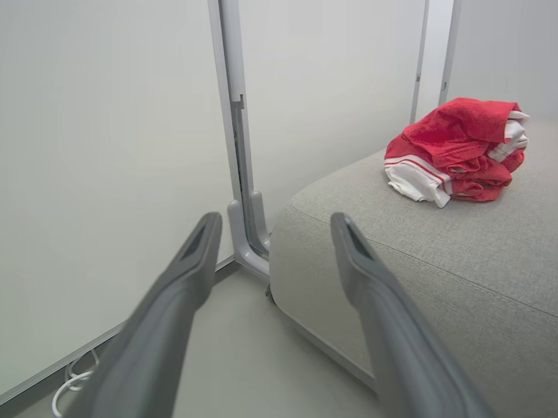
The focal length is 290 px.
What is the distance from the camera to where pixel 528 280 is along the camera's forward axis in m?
0.29

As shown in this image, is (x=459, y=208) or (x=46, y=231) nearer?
(x=459, y=208)

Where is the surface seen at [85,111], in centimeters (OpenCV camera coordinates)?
(-32.3, -16.3, 47.2)

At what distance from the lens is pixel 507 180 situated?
0.39 meters

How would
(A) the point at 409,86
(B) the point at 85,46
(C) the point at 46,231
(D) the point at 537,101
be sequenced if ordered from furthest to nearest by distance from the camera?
(A) the point at 409,86 > (D) the point at 537,101 > (C) the point at 46,231 > (B) the point at 85,46

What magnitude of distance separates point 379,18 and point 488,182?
2.902 feet

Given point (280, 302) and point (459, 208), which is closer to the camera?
point (459, 208)

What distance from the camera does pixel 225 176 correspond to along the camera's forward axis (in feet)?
2.39

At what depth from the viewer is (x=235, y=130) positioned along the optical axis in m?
0.72

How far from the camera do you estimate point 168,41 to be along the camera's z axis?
0.53 meters

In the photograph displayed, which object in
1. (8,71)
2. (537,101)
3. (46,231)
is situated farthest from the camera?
(537,101)

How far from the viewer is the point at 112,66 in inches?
18.85

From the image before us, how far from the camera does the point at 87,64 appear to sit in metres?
0.45

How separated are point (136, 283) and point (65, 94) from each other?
1.306 ft

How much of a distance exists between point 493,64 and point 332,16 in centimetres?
72.8

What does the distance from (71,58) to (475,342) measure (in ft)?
2.22

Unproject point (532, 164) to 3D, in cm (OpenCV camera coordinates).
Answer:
(46.6, -8.1, 49.7)

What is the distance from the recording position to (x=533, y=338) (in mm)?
270

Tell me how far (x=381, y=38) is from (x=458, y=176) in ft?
2.93

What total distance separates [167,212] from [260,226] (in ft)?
0.98

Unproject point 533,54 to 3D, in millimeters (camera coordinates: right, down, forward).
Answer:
(921, -561, 952)

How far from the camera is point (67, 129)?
462 mm

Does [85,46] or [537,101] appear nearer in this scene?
[85,46]
